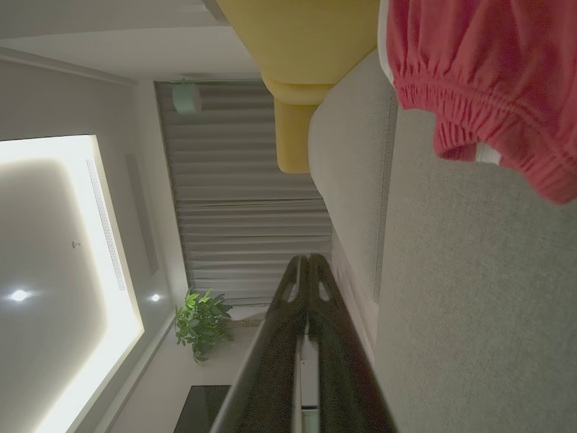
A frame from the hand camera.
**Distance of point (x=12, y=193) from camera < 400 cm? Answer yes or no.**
yes

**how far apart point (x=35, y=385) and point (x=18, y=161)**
1408 mm

